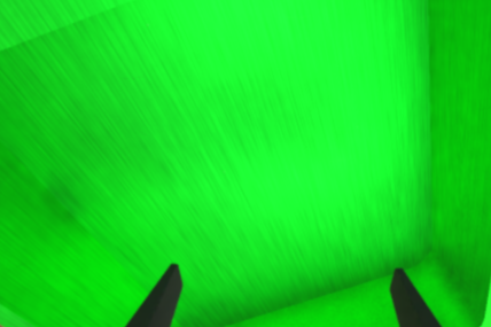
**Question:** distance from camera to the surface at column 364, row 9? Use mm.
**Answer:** approx. 118 millimetres

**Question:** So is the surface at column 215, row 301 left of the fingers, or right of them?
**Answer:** left

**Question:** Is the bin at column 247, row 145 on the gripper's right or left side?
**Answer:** left

